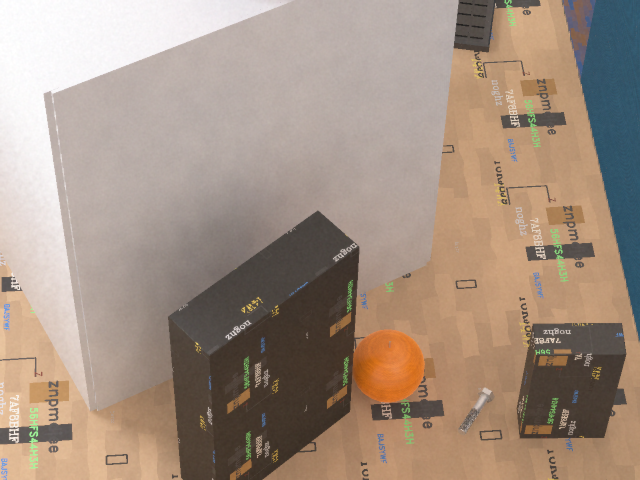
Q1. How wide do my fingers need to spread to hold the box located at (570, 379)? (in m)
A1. 0.10

